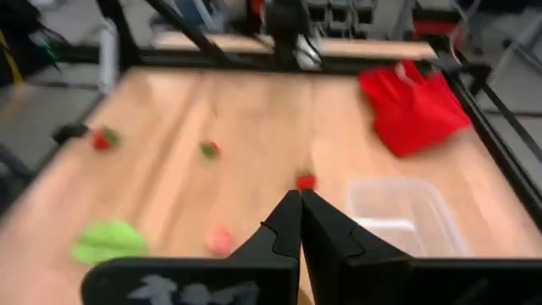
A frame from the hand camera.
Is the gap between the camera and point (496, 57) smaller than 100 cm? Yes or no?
no
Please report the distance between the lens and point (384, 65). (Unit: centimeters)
approximately 63.4 cm
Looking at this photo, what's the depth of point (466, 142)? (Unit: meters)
approximately 0.473 m
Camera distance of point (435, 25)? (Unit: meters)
approximately 2.274 m
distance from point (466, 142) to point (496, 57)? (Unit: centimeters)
approximately 271.1 cm
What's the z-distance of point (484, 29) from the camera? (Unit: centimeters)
approximately 253.0 cm
